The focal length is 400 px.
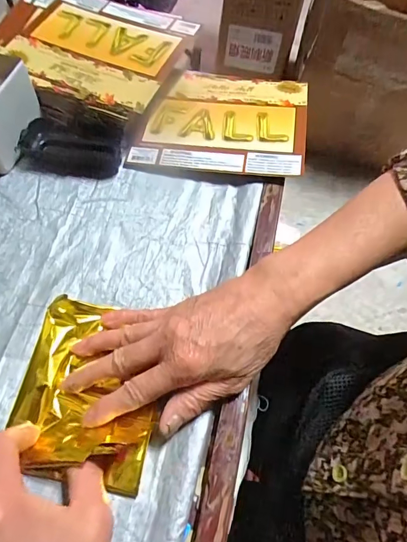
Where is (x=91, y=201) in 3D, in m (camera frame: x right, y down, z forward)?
(-0.118, -0.073, 0.420)

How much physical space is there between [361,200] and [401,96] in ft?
3.23

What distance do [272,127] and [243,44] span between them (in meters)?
1.12

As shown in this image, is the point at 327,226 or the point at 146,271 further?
the point at 146,271

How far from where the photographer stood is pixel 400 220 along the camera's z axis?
0.32m

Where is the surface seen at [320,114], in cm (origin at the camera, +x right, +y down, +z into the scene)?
(35.5, -47.8, 122.6)

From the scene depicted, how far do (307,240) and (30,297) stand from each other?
9.79 inches

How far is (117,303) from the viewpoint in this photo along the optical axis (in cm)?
36.8

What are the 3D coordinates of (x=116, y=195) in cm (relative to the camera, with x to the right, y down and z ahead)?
(-9.3, -8.1, 42.6)

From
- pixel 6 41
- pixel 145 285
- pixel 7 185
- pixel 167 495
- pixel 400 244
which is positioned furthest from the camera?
pixel 6 41

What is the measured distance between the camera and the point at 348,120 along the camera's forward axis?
1.21 metres

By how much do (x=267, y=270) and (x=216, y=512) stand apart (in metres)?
0.17

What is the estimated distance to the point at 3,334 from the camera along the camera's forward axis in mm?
346

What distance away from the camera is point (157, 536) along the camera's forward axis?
0.906 ft

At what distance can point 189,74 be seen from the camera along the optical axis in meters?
0.51

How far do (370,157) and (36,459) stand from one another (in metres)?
1.31

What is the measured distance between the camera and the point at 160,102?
0.47 meters

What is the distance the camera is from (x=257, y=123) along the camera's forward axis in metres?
0.46

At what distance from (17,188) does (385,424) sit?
0.40 metres

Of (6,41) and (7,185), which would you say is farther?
(6,41)

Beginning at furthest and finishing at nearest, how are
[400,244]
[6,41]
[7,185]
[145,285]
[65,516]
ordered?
[6,41], [7,185], [145,285], [400,244], [65,516]

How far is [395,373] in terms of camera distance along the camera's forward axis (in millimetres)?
271

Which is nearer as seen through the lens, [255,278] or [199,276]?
[255,278]
